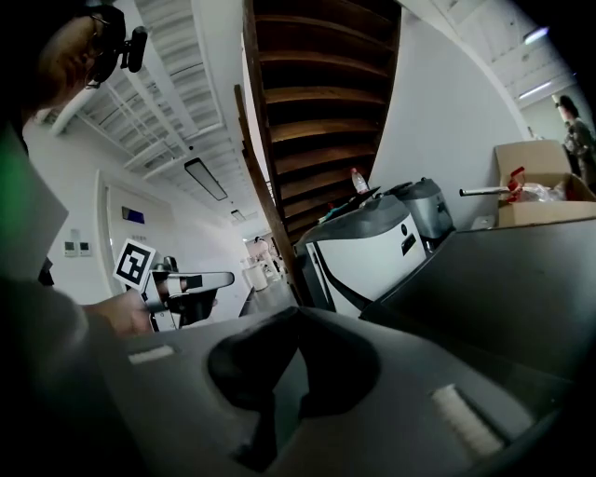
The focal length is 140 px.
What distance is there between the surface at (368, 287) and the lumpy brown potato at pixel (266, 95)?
not found
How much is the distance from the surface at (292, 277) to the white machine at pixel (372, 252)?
approximately 1262 millimeters
